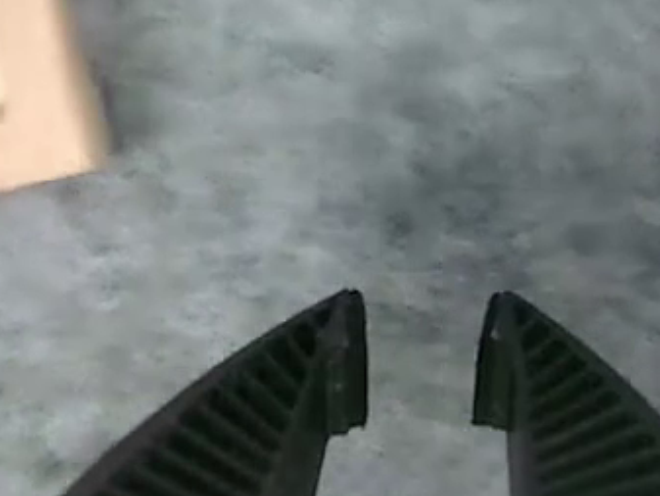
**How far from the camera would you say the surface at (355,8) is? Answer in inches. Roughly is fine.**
5

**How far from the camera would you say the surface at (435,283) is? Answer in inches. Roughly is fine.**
6

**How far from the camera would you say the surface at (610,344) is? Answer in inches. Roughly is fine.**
6

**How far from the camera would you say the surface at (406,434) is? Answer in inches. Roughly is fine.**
6

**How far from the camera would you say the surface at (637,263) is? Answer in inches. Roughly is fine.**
5

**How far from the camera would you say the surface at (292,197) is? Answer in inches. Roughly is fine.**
6

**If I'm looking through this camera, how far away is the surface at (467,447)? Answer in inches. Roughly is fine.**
6

